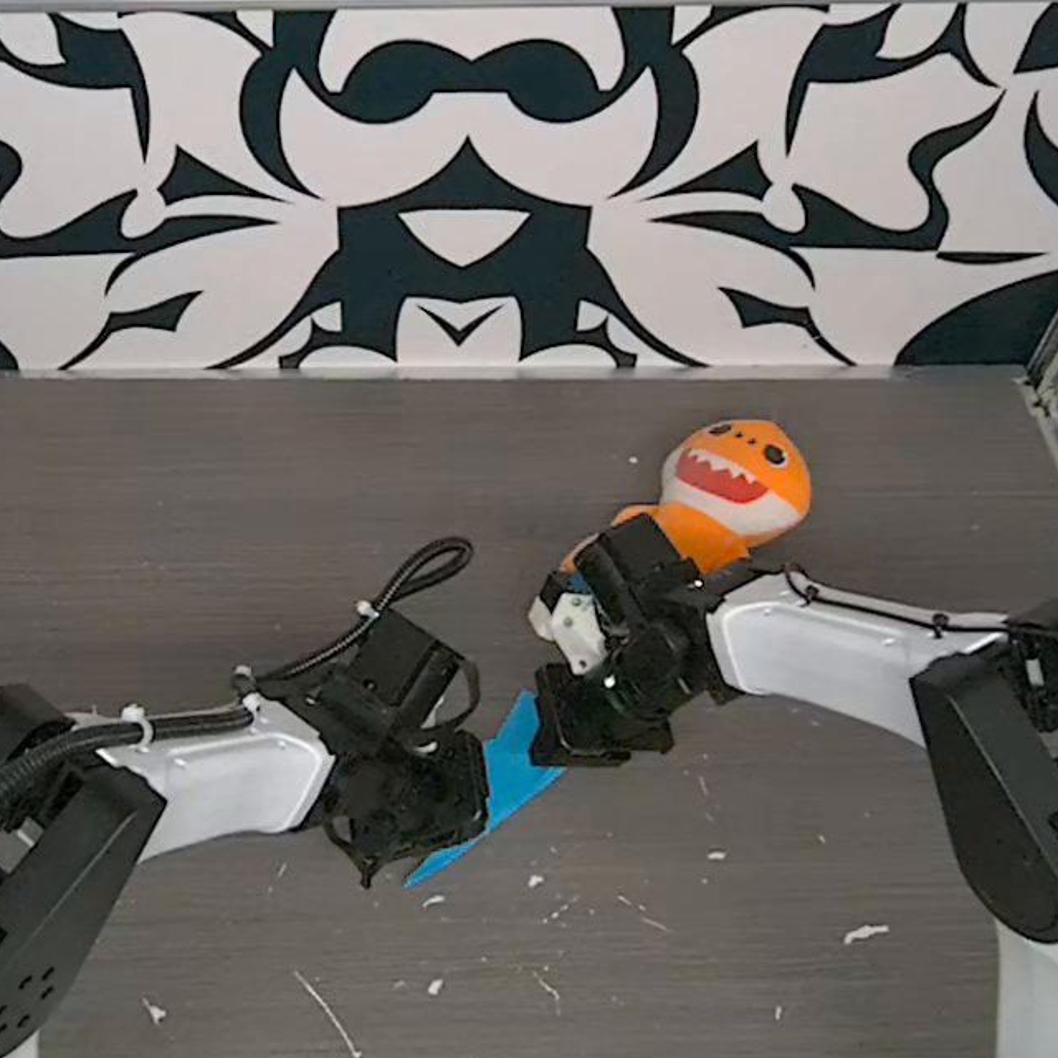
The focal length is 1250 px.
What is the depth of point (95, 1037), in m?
0.85
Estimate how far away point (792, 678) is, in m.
0.69
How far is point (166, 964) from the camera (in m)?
0.87
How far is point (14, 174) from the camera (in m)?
1.11
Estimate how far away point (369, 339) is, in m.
1.26
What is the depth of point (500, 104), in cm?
106.8
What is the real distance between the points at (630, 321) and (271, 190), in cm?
37.7
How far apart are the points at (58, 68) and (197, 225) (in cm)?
19.0
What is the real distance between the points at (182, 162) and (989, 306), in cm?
78.8
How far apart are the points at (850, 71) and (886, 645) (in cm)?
62.5
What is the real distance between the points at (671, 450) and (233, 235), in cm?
45.0
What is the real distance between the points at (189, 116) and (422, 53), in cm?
20.6
